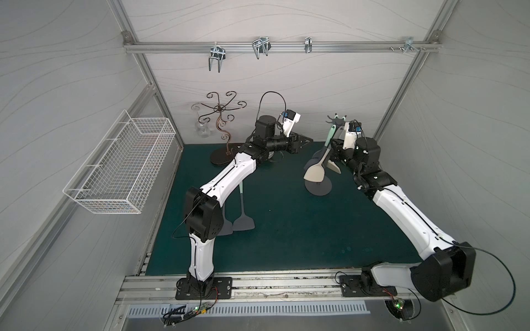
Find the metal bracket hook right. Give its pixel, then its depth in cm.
(409, 42), 78.0 cm
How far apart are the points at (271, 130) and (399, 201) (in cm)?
40.5
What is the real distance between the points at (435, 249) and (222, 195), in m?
0.486
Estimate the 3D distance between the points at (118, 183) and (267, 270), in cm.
62.2
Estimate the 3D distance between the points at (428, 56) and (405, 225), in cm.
78.5
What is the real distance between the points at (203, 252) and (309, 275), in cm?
44.3
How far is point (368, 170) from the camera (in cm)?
59.2
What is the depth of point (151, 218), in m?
0.947
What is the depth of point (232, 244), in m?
0.850
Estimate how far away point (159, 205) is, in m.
1.019
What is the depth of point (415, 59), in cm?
88.1
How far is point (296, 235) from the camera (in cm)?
88.6
